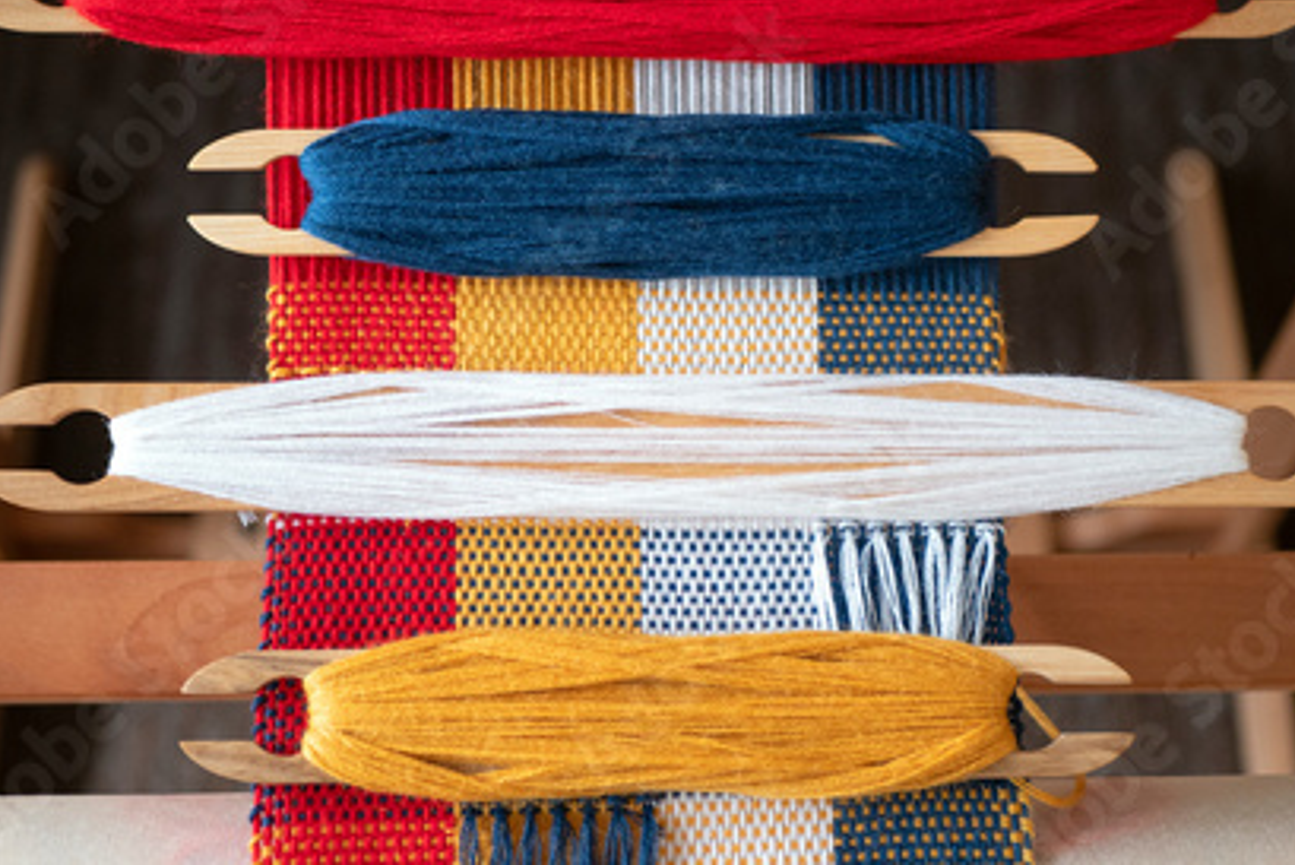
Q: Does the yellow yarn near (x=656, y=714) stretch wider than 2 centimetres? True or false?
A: True.
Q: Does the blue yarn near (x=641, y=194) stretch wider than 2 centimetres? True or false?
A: True.
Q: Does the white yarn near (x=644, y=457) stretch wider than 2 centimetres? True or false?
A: True.
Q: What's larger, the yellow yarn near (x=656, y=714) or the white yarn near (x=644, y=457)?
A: white yarn
